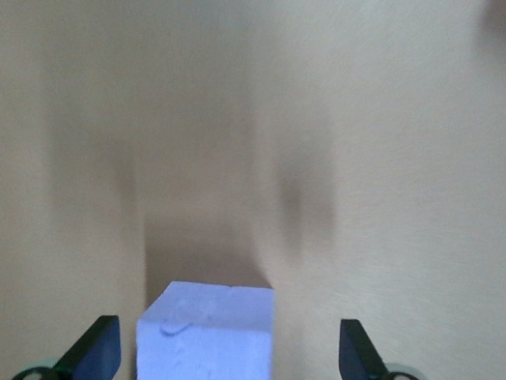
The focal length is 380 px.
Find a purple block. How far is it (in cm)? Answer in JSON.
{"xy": [205, 335], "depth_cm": 16.4}
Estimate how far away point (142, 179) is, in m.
0.220
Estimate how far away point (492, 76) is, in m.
0.198
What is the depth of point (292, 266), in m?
0.216
